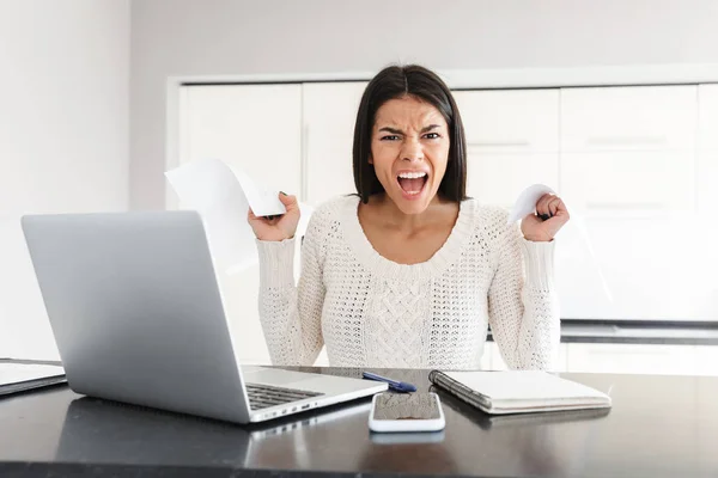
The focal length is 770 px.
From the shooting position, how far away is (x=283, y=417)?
0.82 metres

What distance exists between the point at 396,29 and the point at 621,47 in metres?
0.87

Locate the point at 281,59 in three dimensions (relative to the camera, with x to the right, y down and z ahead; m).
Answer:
(-0.31, -0.73, 3.13)

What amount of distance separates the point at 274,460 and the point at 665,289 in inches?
108

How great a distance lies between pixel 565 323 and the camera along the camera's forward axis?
3191 mm

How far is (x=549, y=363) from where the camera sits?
4.94ft

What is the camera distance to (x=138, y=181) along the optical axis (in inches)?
127

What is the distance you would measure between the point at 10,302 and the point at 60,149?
592mm

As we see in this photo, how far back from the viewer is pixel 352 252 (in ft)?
5.42

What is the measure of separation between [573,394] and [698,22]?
8.09ft

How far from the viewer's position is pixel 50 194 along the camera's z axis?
8.68 feet

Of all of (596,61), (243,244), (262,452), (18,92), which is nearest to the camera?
(262,452)

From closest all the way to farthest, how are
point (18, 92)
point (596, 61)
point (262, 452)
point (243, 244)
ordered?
point (262, 452), point (243, 244), point (18, 92), point (596, 61)

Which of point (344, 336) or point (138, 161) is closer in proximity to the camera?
point (344, 336)

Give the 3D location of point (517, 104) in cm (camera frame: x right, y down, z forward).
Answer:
(64, -55, 311)

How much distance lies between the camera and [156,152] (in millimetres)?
3223

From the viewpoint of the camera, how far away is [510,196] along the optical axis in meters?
3.13

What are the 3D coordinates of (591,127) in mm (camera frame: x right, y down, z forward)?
(931, -448, 3068)

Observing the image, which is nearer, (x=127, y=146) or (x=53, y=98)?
(x=53, y=98)

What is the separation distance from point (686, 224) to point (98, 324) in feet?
8.79

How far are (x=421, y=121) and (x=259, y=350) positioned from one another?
1.83 meters

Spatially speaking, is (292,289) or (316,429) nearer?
(316,429)

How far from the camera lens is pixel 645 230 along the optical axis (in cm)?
306
